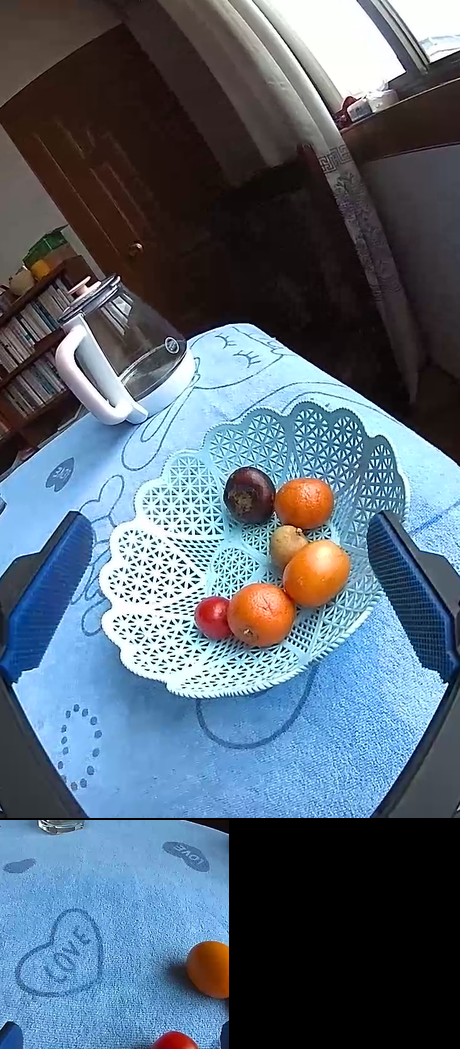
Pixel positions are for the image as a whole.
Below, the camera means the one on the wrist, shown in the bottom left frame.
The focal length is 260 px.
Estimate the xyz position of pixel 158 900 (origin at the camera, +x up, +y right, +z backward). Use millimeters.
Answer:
(31, 40, -235)

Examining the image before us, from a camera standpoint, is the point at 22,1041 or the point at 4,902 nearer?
the point at 22,1041

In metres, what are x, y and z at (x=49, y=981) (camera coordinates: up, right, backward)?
(-0.030, -0.041, -0.161)

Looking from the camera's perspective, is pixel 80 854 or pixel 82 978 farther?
pixel 80 854

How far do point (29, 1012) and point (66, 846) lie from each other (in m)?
0.212

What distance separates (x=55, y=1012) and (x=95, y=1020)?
0.081ft

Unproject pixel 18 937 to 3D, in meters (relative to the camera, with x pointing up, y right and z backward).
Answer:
(-0.002, -0.070, -0.181)

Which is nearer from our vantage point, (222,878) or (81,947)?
(81,947)

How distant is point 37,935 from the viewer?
0.607 ft

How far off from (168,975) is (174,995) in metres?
0.018

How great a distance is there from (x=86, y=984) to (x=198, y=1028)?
78 millimetres

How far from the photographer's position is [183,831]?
15.34 inches

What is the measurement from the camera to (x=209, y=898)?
0.829 ft

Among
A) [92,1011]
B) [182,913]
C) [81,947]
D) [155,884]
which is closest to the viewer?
[92,1011]

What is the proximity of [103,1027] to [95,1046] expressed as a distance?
0.013m

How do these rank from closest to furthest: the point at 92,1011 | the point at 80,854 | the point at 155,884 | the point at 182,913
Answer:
the point at 92,1011
the point at 182,913
the point at 155,884
the point at 80,854

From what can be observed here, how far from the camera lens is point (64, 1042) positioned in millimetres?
133

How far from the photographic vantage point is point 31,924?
191 mm

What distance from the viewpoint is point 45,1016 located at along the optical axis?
0.142 meters

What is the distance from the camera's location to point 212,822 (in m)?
1.590

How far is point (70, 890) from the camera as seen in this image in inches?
8.93

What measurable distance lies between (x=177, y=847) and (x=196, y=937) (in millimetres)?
181

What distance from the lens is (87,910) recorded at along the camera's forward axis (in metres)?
0.212
